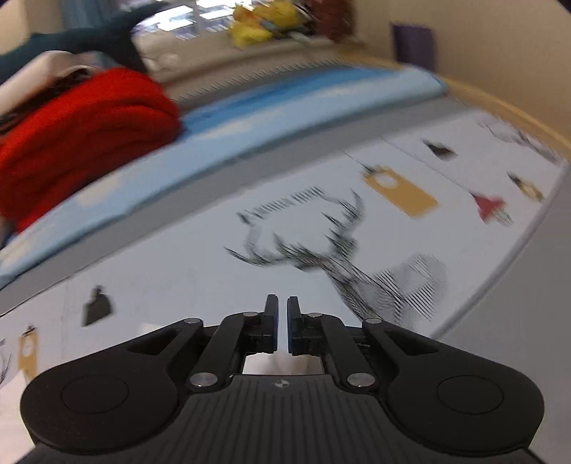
### Less than 60 centimetres from the camera: is that where the bare sheet at (178,278) is?
yes

### What's the z-distance of the surface at (233,365) from the camera?
The depth is 6.6 centimetres.

### Need depth of the surface at (76,134) from the camera.
Depth: 42.7 centimetres.

